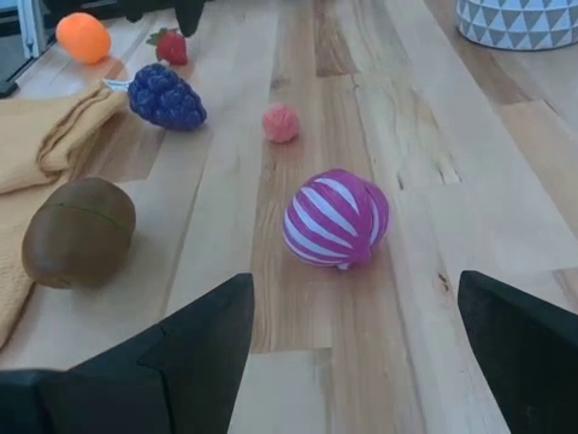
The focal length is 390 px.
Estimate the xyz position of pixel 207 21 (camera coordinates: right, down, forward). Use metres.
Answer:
(-0.107, -0.260, 0.531)

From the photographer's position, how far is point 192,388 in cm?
6.8

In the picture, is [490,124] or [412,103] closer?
[490,124]

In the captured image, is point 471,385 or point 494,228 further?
point 494,228

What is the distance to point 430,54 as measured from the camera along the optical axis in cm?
35.5

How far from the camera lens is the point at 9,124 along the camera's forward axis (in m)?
0.369

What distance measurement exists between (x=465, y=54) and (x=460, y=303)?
31.7cm

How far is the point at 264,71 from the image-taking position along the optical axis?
393 mm

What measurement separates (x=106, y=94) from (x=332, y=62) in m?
0.214

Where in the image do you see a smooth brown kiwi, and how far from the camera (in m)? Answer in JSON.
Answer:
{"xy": [78, 232], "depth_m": 0.212}

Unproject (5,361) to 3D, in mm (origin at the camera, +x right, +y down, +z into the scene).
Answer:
(-146, 74, 212)

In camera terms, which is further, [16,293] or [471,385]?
[16,293]

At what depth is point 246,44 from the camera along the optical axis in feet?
1.478

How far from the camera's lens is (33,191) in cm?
30.2

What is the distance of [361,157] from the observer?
27.1 cm

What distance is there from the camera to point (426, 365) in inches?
6.50

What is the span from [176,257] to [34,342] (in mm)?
83

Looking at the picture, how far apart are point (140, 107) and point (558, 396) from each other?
32.8cm
